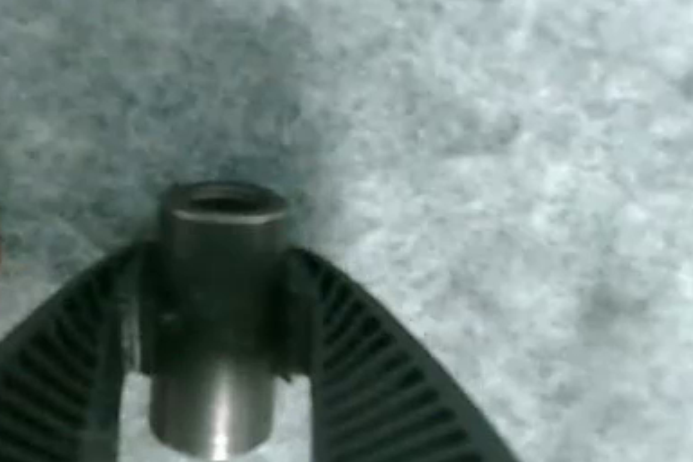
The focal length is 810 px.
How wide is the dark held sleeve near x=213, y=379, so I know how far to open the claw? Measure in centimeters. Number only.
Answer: 2.3
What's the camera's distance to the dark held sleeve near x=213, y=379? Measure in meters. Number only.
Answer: 0.108
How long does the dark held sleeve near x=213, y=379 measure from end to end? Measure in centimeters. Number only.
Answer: 3.8
